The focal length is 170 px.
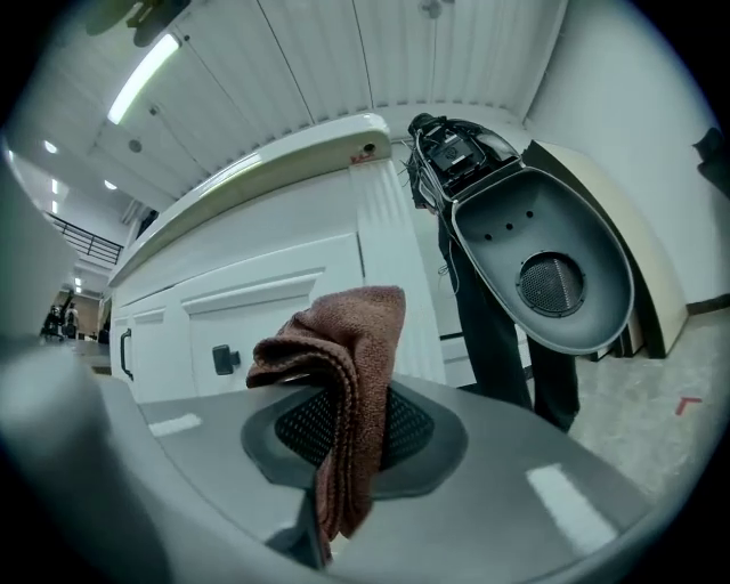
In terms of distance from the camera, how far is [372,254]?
0.485ft

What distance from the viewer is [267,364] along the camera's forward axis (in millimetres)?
72

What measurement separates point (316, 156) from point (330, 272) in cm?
13.5

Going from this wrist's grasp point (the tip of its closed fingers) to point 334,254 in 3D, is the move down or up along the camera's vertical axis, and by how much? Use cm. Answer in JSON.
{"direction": "up", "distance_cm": 8.2}

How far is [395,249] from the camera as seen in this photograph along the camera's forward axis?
0.15m

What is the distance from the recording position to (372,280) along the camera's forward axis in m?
0.14

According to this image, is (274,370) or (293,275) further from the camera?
(293,275)

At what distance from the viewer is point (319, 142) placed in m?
0.15

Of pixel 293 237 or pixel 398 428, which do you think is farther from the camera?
pixel 293 237

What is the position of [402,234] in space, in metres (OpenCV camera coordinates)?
(0.034, -0.047, 0.148)

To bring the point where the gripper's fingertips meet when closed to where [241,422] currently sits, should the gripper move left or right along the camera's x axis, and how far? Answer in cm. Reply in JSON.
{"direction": "left", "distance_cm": 3.3}

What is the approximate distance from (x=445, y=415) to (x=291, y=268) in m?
0.16

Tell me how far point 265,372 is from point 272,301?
10.2cm

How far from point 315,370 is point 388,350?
0.127ft

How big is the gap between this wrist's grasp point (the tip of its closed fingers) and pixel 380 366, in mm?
30

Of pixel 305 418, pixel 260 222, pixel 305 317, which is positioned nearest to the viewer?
pixel 305 418

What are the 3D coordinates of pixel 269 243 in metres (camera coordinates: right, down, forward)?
(-0.103, -0.047, 0.171)

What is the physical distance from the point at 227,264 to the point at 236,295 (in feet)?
0.17

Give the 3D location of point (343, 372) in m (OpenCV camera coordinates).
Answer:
(-0.010, 0.040, 0.076)

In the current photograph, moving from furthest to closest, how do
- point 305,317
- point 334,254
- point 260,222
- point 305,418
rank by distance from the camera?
point 260,222 → point 334,254 → point 305,317 → point 305,418

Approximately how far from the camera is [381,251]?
0.15 meters

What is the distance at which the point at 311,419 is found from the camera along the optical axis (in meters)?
0.07

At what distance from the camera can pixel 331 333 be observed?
3.46 inches

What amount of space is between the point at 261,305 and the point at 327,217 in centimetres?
11.3

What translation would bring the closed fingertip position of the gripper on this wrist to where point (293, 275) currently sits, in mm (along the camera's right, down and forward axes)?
(-60, -64, 48)

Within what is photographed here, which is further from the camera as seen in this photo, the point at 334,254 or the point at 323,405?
the point at 334,254

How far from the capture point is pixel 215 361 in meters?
0.14
